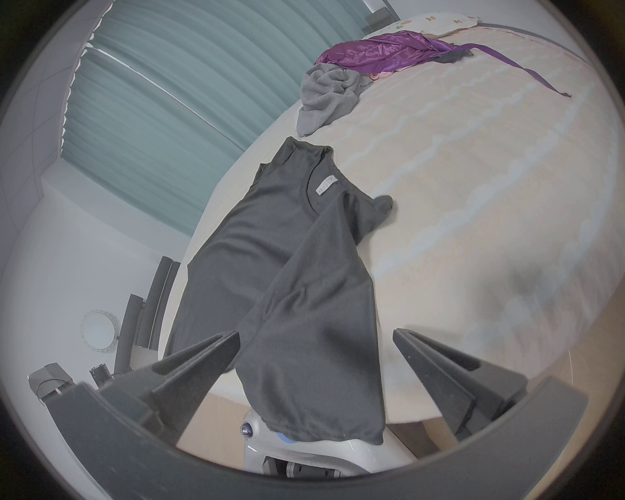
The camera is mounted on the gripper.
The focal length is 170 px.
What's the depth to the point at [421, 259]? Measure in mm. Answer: 109 mm.
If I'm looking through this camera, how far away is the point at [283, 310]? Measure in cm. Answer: 14.8 cm.
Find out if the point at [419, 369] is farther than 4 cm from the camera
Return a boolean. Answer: True
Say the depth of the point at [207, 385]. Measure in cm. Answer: 5.6 cm.
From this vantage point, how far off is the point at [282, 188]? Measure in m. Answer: 0.293 m.
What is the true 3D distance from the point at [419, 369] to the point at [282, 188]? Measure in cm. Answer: 30.5 cm.
